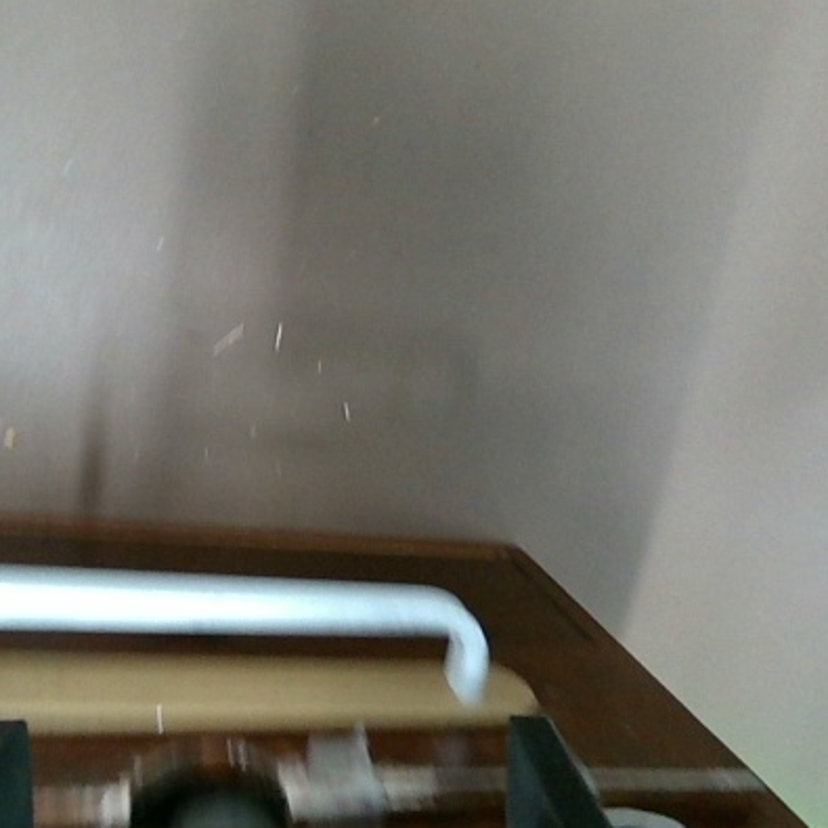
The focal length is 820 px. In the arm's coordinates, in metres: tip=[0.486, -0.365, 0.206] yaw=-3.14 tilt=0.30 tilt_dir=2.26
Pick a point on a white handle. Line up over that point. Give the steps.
White handle: pixel (189, 611)
Spot straight below the gripper: (234, 578)
Gap right in the picture ≈ -0.014 m
Gap up in the picture ≈ -0.006 m
Picture right, in the arm's axes = (cos(yaw), sin(yaw)) = (cos(-3.14), sin(-3.14)) = (-1.000, -0.002)
Picture up, in the arm's axes = (-sin(yaw), cos(yaw)) = (0.002, -1.000)
Move = gap right × picture right + gap up × picture up = -0.014 × (-1.000, -0.002) + (-0.006) × (0.002, -1.000) = (0.014, 0.006) m
Target = tip + move = (0.486, -0.365) + (0.014, 0.006) = (0.500, -0.359) m
Distance to move = √(0.014² + 0.006²) = 0.015 m
Lined up before the move (within 0.02 m)? 0.015 < 0.02, so yes
